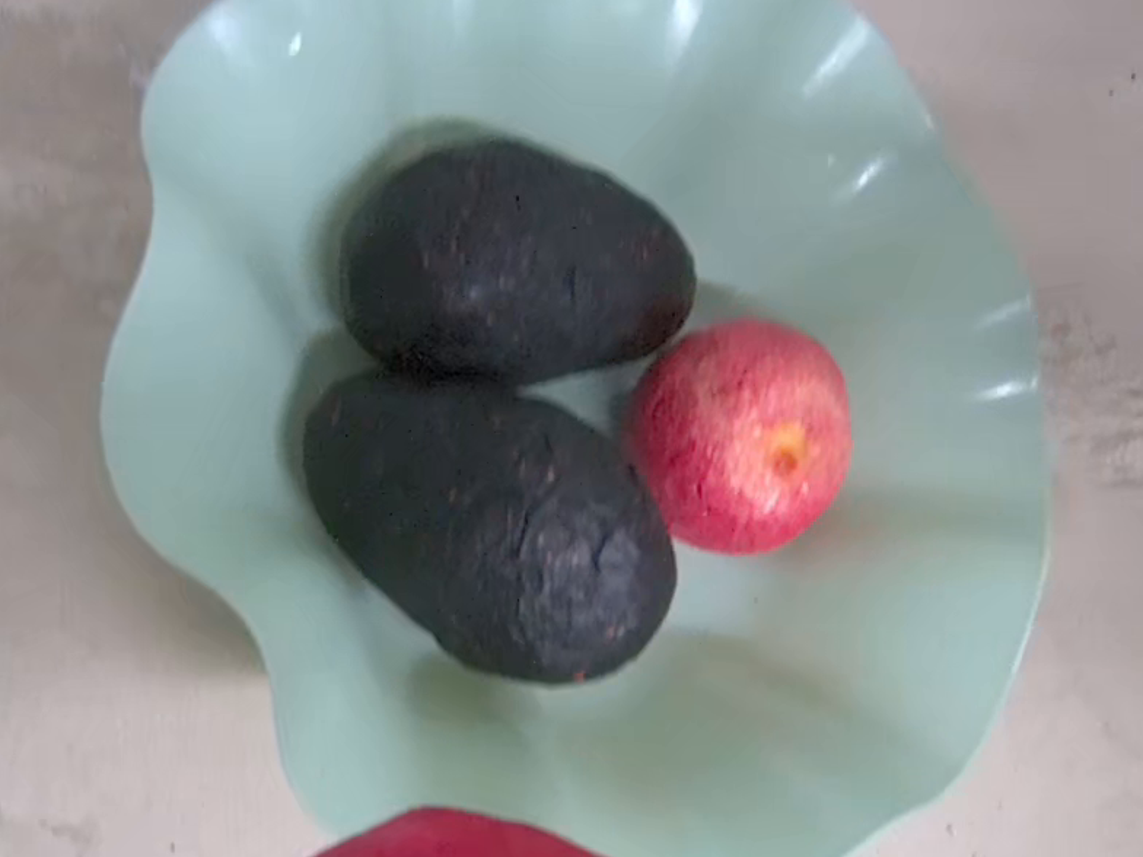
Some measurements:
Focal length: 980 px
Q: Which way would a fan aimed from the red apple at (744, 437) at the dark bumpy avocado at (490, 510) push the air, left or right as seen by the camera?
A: Left.
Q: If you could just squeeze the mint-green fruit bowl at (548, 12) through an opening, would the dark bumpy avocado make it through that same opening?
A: Yes.
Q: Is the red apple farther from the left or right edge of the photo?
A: Left.
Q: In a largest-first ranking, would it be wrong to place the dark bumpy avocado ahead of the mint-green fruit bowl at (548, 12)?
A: Yes.
